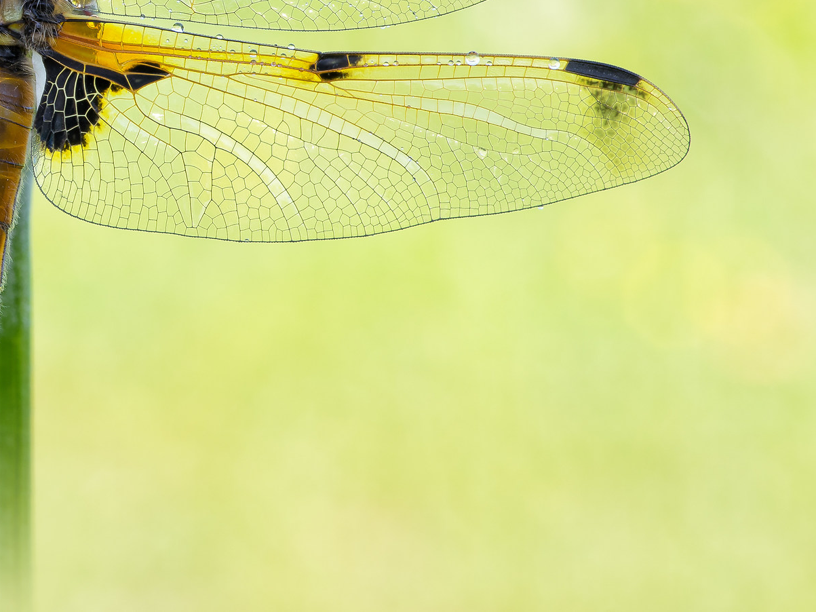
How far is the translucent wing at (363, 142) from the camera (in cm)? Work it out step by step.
Endpoints: (35, 113), (678, 162)
Physical size ≈ 3.5 cm
Apparent size = √((678 − 35)² + (162 − 113)²) = 645 px
Focal length ≈ 6780 px
Distance = focal length × physical size / apparent size = 6780 × 3.5 / 645 = 36.8 cm
